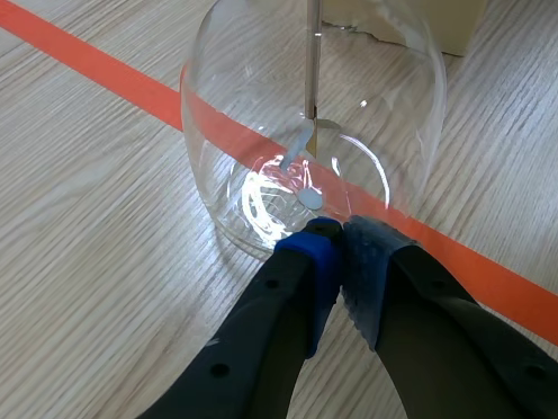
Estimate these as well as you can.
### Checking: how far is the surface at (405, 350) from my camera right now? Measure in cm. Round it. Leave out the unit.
9

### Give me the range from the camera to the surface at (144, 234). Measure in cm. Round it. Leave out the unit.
20

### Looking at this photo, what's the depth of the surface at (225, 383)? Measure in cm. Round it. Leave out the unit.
7

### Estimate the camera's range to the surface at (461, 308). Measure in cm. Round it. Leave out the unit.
8

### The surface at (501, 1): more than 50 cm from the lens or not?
No

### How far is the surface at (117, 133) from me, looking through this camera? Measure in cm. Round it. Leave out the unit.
23

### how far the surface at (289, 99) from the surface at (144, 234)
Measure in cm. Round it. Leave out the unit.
10

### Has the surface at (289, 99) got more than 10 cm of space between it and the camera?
Yes

